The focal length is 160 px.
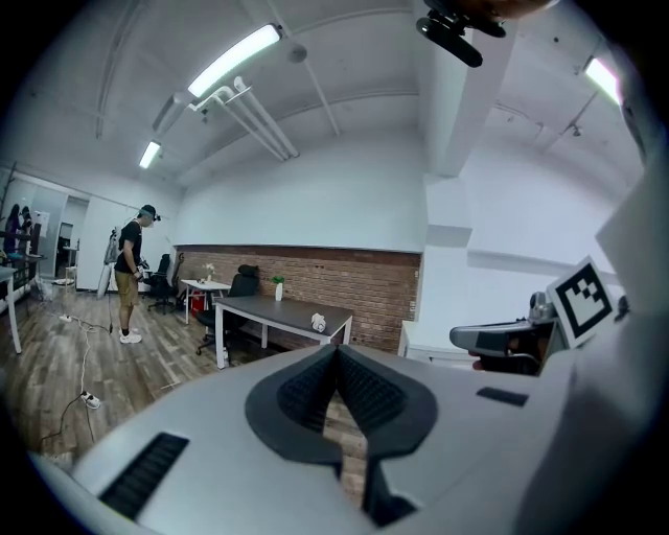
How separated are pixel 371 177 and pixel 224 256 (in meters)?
2.679

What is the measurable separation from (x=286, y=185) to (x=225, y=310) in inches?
72.82

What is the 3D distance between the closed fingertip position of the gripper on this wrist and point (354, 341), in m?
1.745

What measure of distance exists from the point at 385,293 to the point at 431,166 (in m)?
1.467

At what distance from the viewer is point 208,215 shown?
263.1cm

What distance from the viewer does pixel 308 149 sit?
78.36 inches

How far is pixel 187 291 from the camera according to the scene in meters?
2.072

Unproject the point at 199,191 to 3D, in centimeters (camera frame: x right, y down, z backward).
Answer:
(-330.9, -185.3, -297.2)

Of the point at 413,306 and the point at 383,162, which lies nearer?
the point at 413,306

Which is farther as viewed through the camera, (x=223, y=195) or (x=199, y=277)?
(x=199, y=277)

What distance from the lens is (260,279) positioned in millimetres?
2152

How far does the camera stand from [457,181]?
3.795 ft

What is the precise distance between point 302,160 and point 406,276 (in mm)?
2072

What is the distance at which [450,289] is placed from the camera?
1249mm

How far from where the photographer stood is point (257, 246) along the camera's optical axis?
2243 millimetres

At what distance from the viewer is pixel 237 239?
222.3cm

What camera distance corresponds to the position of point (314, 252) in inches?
75.65

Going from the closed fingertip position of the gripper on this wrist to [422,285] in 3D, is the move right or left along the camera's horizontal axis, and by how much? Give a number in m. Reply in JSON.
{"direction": "right", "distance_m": 0.810}

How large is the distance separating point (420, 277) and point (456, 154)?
1.161 m

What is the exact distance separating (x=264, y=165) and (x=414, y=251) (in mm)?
2585

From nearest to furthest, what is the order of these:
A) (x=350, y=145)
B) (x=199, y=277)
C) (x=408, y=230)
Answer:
(x=408, y=230) < (x=350, y=145) < (x=199, y=277)

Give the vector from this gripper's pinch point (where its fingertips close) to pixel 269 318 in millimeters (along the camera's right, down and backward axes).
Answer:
(-479, 322, -967)

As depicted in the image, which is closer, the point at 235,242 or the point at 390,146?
the point at 390,146

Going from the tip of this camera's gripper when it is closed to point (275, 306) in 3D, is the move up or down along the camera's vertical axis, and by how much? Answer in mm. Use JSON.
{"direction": "down", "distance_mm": 325}

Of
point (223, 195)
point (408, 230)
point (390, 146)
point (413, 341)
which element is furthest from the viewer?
point (223, 195)

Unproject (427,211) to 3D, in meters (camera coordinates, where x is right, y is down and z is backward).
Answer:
(0.820, -0.488, -1.235)

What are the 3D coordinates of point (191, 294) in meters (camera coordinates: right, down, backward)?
(-2.498, 0.482, -2.213)
